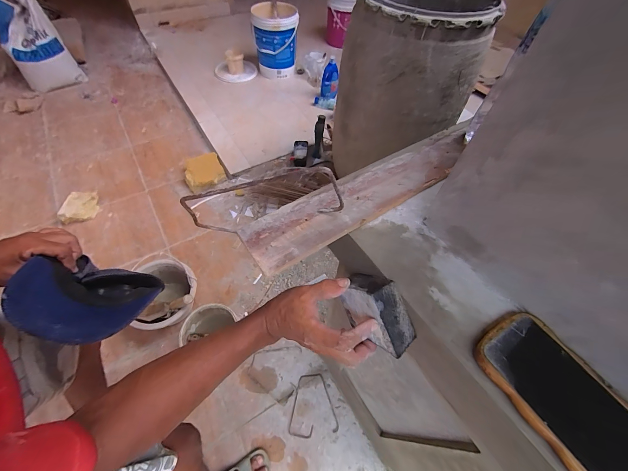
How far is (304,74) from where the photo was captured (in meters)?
1.86

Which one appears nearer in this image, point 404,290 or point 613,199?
point 613,199

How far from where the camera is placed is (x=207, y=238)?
1230 millimetres

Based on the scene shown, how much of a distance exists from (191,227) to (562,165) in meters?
1.29

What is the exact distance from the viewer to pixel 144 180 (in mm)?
1391

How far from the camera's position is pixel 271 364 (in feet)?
3.18

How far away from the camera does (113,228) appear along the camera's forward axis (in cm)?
122.9

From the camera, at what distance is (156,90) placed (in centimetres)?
178.3

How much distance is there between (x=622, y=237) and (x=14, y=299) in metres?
0.61

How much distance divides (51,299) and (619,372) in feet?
2.07

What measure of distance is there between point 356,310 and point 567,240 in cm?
20.7

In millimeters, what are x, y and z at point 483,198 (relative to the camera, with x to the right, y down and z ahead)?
(160, -35, 259)

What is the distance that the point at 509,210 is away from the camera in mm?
242

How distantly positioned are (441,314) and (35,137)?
6.704ft

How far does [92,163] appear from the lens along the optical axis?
1.42 metres

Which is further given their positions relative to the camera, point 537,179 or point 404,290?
point 404,290

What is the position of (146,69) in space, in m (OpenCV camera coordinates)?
(-1.122, -1.108, 1.833)

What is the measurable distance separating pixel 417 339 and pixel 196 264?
3.579 feet

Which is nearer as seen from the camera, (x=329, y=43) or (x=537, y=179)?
(x=537, y=179)

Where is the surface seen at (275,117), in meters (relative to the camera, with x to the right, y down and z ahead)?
(-0.234, -0.715, 1.667)

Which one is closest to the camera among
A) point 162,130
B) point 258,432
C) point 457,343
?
point 457,343

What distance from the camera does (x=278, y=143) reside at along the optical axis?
1516 millimetres

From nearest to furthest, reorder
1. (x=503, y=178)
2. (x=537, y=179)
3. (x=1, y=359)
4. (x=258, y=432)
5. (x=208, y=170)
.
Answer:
(x=537, y=179), (x=503, y=178), (x=1, y=359), (x=258, y=432), (x=208, y=170)
